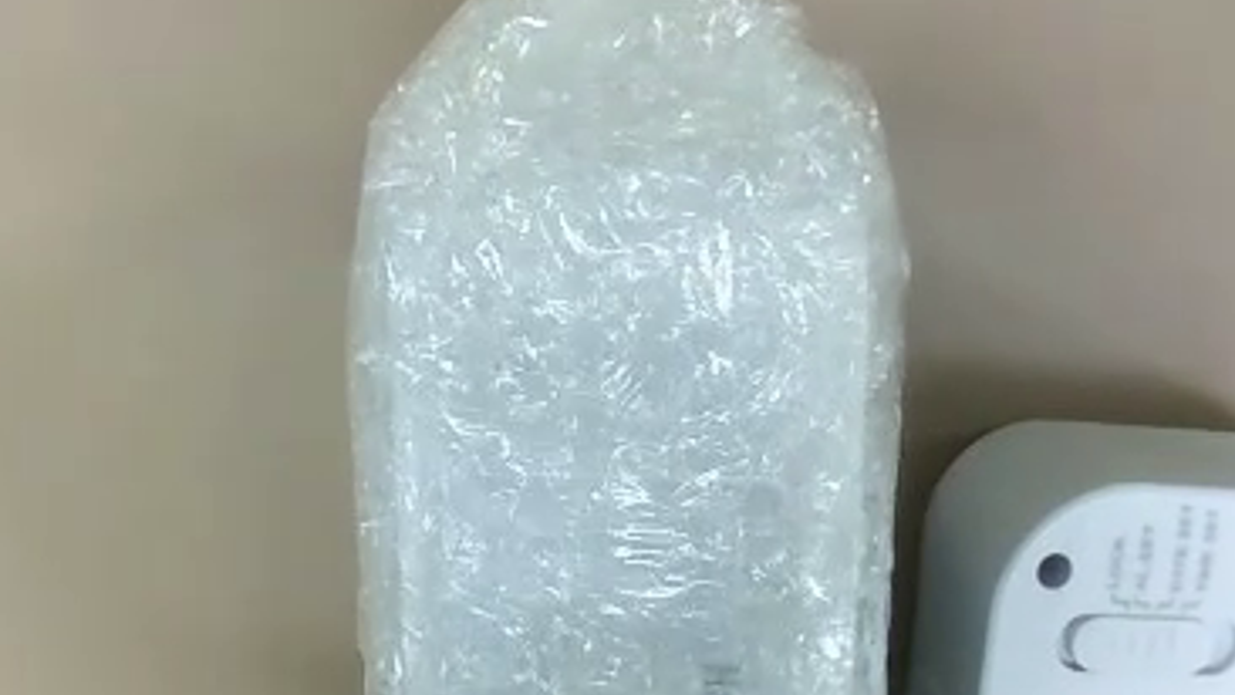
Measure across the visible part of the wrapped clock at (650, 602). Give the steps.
Physical span: about 5.3 cm
Opposite edges: (360, 590), (889, 612)
Span in the image = sqrt((889 - 360)^2 + (612 - 590)^2) = 529 px
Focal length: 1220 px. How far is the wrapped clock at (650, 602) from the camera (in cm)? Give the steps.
Depth = focal length * physical span / span in the image = 1220 * 5.3 / 529 = 12.2 cm
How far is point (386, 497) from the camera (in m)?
0.118
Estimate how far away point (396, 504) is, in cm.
11.8
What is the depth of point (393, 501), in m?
0.118
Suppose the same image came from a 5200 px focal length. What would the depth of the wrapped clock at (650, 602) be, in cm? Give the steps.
Depth = focal length * physical span / span in the image = 5200 * 5.3 / 529 = 52.1 cm
